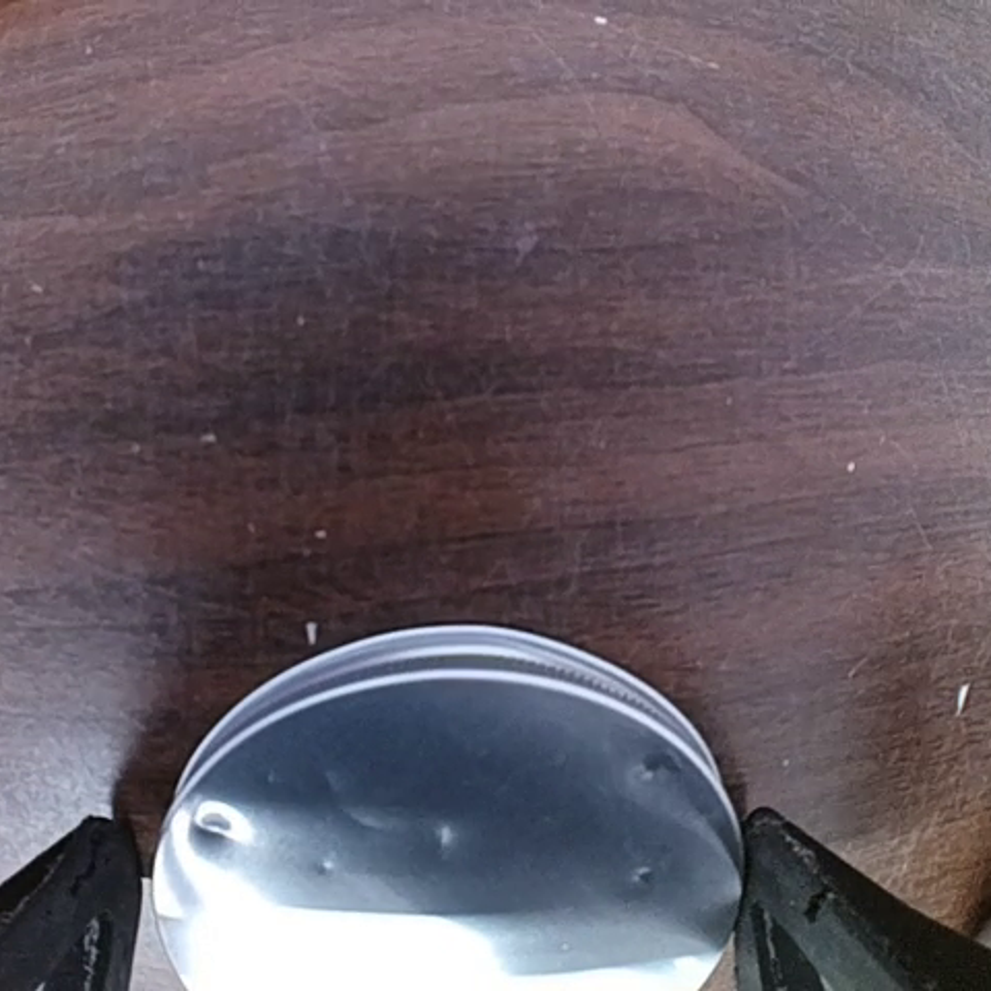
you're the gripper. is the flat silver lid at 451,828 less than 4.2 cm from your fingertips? yes
